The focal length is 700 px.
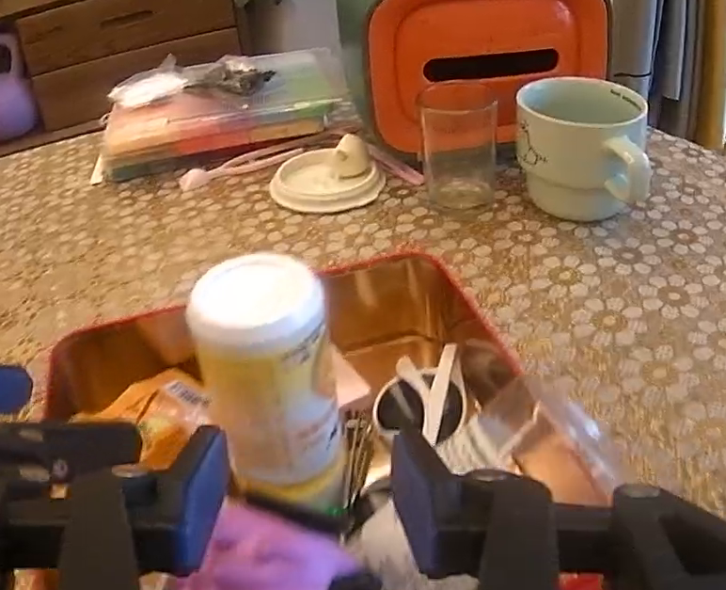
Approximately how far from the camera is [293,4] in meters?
1.52

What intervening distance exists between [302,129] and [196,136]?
8.4 cm

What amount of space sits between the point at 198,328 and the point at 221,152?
0.39m

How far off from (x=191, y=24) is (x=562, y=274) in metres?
1.33

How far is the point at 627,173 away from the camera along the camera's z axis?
376 millimetres

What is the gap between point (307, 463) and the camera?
0.796 feet

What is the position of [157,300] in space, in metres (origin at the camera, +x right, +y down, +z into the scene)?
(-0.124, 0.004, 0.411)

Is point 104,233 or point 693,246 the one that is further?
point 104,233

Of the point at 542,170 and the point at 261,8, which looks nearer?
the point at 542,170

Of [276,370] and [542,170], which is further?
[542,170]

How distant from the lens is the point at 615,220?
441 millimetres

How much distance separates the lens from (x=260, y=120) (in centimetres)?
52.9

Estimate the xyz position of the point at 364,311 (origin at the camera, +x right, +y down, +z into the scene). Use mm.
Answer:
(1, 8, 329)

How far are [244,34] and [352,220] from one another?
122.6 cm

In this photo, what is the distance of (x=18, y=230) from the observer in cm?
50.1

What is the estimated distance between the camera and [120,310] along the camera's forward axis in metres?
0.41

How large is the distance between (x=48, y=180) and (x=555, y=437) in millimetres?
531

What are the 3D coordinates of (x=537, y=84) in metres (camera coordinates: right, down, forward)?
(0.118, -0.139, 0.443)

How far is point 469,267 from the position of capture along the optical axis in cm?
41.3

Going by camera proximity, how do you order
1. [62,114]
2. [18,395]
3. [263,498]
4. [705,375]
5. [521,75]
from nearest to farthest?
[18,395], [263,498], [705,375], [521,75], [62,114]

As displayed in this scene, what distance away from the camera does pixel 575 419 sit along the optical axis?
0.18 metres

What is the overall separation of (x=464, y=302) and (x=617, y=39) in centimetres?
127.3

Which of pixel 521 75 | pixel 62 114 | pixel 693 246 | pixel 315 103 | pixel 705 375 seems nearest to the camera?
pixel 705 375
